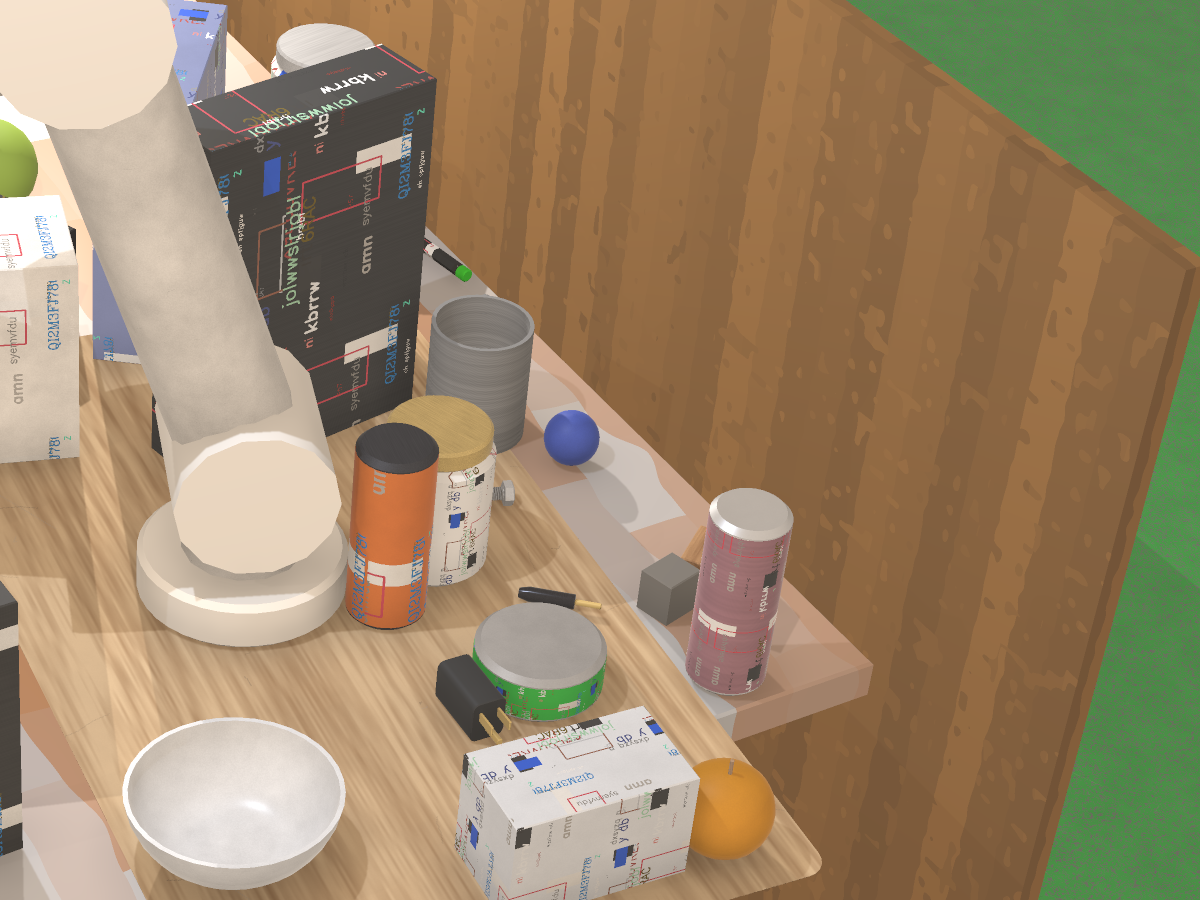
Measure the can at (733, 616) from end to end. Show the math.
Actual size ≈ 14.0 cm
Edge pixels: (721, 694), (755, 489)
Size in the image = √((755 − 721)² + (694 − 489)²) = 208 px
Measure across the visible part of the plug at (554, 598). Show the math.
Actual size ≈ 5.6 cm
Edge pixels: (518, 592), (601, 606)
Size in the image = √((601 − 518)² + (606 − 592)²) = 84 px
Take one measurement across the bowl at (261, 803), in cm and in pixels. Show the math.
Actual size ≈ 12.7 cm
Edge pixels: (123, 803), (344, 803)
Size in the image = 344 − 123 = 221 px
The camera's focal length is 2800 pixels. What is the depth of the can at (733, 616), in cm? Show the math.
Distance = focal length × actual size ÷ size in the image = 2800 × 14.0 ÷ 208 = 188.5 cm
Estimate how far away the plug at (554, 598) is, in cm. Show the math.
Distance = focal length × actual size ÷ size in the image = 2800 × 5.6 ÷ 84 = 186.7 cm
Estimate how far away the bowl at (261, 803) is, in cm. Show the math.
Distance = focal length × actual size ÷ size in the image = 2800 × 12.7 ÷ 221 = 160.9 cm
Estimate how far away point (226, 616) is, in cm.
177.5
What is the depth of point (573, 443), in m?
1.970
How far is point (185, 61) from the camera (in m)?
1.996
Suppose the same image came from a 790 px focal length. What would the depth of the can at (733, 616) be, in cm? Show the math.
Distance = focal length × actual size ÷ size in the image = 790 × 14.0 ÷ 208 = 53.2 cm
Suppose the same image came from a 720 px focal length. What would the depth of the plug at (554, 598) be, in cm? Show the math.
Distance = focal length × actual size ÷ size in the image = 720 × 5.6 ÷ 84 = 48.0 cm
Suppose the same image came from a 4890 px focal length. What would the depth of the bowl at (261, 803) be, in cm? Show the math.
Distance = focal length × actual size ÷ size in the image = 4890 × 12.7 ÷ 221 = 281.0 cm
